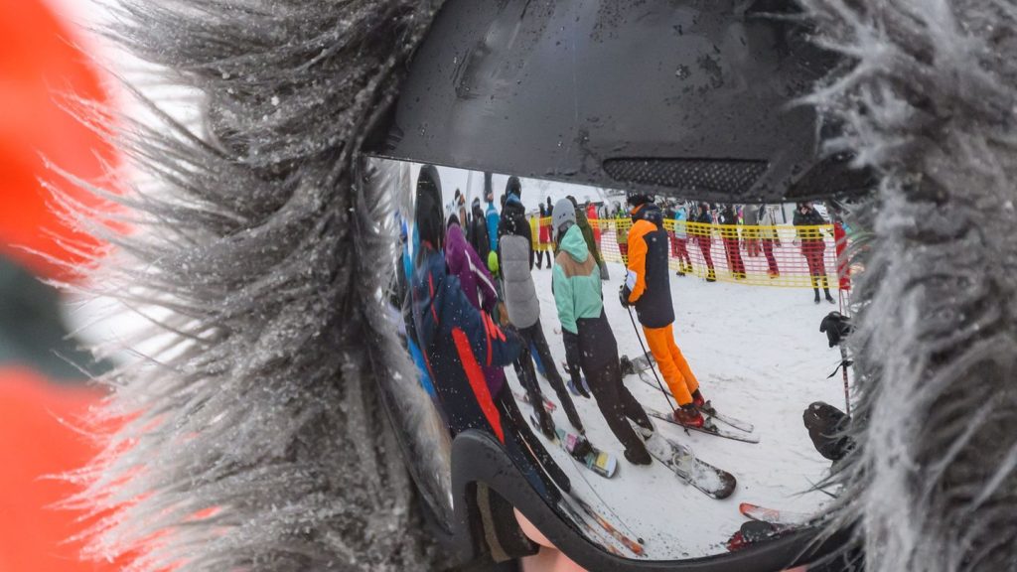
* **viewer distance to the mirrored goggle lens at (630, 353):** 30.5 cm
